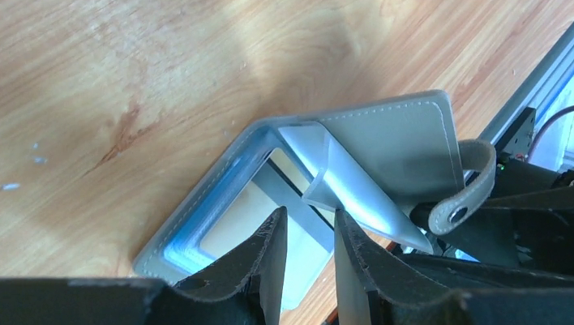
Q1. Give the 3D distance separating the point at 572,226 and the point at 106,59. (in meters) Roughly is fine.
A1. Roughly 0.19 meters.

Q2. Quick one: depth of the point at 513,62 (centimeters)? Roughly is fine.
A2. It's 32 centimeters away.

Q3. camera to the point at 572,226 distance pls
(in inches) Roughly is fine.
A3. Somewhere near 6 inches.

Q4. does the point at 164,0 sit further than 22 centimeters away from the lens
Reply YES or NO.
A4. NO

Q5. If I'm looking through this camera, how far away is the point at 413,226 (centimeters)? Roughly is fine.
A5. Roughly 16 centimeters from the viewpoint.

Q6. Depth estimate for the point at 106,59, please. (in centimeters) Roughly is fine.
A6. Around 12 centimeters.

